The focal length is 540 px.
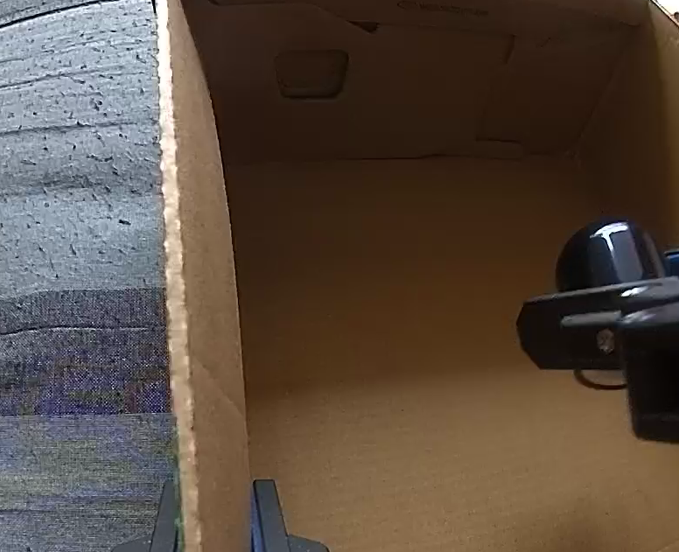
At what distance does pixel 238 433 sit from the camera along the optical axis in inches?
3.94

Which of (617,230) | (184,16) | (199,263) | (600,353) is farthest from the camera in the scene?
(184,16)

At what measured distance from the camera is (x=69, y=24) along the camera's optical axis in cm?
30.2

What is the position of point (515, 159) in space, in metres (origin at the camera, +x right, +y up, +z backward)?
(0.097, 0.064, -0.278)

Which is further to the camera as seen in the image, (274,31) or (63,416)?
(274,31)

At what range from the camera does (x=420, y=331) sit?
0.687ft

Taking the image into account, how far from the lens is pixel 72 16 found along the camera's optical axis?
1.010 ft

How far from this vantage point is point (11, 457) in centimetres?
15.3

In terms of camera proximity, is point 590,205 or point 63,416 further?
point 590,205

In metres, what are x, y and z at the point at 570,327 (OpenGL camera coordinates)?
(0.059, -0.011, -0.127)

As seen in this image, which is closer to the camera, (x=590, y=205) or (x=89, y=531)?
(x=89, y=531)

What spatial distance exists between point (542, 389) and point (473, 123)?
128 mm

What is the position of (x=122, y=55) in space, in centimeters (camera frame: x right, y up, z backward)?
(-12.0, 13.6, -28.4)

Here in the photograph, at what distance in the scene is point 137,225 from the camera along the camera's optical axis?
0.217 m

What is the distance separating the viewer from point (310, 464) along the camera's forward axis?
173mm

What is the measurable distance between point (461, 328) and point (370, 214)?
0.063 m

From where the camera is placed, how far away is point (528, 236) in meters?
0.249

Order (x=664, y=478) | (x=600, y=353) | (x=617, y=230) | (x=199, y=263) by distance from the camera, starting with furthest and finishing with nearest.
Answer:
(x=664, y=478), (x=617, y=230), (x=600, y=353), (x=199, y=263)

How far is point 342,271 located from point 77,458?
0.124 m

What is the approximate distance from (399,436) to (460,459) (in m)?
0.025

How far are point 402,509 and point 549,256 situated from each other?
13.9 cm

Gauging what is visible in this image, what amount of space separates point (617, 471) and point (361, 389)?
11.5 centimetres

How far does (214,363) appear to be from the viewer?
0.299 ft
